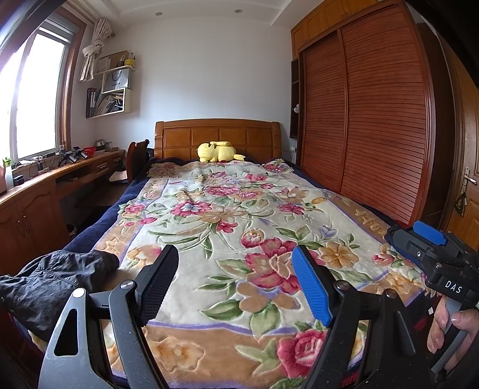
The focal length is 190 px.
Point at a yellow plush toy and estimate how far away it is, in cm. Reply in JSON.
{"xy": [221, 151], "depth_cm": 167.6}
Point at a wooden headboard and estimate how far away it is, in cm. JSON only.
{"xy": [257, 139], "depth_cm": 190.4}
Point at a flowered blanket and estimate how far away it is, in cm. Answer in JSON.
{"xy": [235, 322], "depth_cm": 33.9}
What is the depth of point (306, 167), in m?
1.738
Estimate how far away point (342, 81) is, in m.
0.948
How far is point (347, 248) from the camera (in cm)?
57.2
